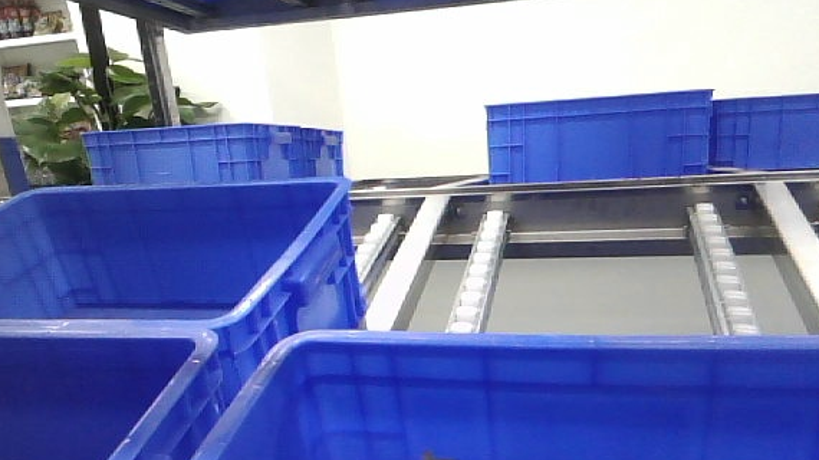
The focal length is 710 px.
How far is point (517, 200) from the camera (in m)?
1.119
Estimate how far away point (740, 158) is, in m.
1.709
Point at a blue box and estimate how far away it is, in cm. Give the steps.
Position in the image: (641, 135)
Opposite edges: (489, 147), (708, 131)
Size in pixels = √((708 - 489)² + (147 - 131)²) = 220 px
Real size ≈ 42.6 cm
Distance from the camera = focal length · real size / size in pixels = 710 · 42.6 / 220 = 137.5 cm
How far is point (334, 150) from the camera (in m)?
2.032
